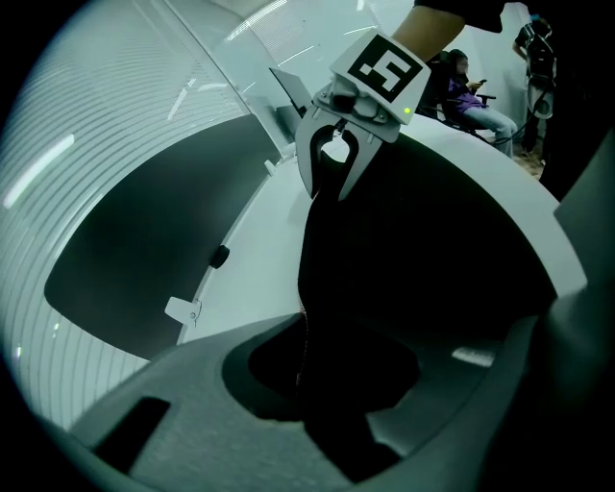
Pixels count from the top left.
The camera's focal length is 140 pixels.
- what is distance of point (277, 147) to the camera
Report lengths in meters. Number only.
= 0.598
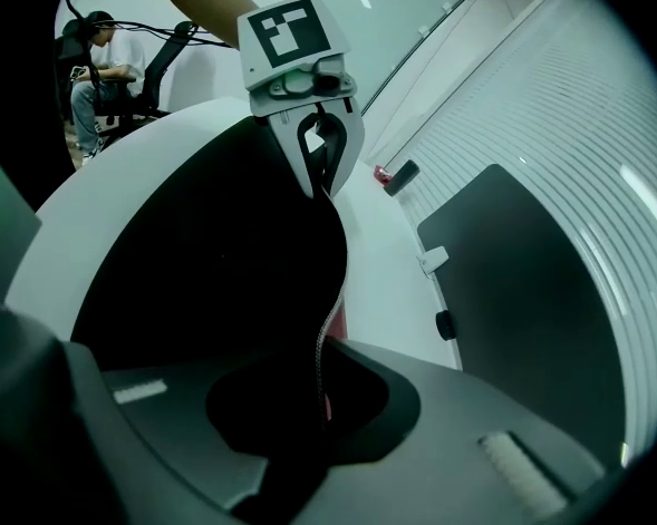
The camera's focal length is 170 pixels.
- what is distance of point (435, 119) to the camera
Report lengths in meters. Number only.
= 0.417
